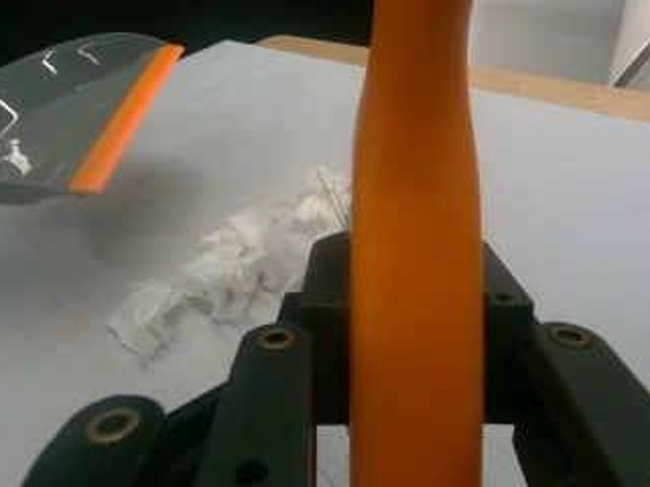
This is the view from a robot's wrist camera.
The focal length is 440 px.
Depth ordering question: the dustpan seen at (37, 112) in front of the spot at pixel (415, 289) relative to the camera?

Nope.

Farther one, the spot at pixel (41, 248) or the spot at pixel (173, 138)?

The spot at pixel (173, 138).

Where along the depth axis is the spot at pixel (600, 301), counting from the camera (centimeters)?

22.0 cm.

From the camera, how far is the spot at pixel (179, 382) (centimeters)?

23.7 cm.

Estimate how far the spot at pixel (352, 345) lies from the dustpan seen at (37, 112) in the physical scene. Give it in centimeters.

34.8 cm.

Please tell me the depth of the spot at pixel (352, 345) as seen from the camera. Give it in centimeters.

7.3 cm.

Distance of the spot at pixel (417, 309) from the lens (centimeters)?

6.9 cm.

